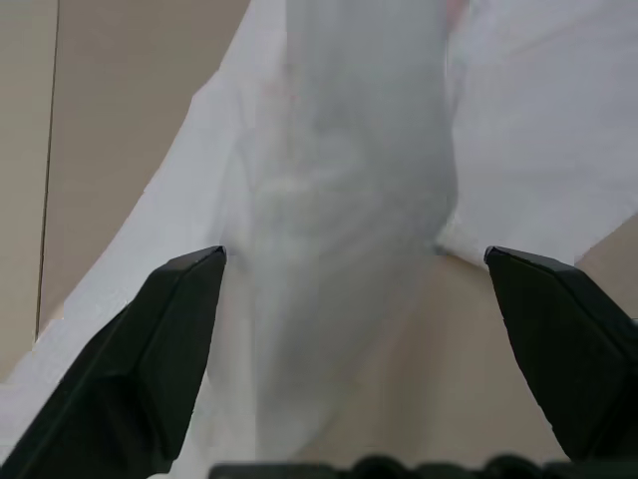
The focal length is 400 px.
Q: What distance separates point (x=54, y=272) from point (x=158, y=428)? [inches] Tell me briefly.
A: roughly 7.4 inches
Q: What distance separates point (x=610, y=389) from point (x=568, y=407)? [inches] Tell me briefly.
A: roughly 0.5 inches
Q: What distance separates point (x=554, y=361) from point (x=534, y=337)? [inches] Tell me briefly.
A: roughly 0.3 inches
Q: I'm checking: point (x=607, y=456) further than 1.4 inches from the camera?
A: yes
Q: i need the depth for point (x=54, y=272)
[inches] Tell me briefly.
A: Depth: 8.3 inches.
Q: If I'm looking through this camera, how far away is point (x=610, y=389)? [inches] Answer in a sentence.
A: The depth is 2.4 inches.
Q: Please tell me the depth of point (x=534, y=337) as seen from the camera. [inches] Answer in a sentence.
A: The depth is 3.3 inches.
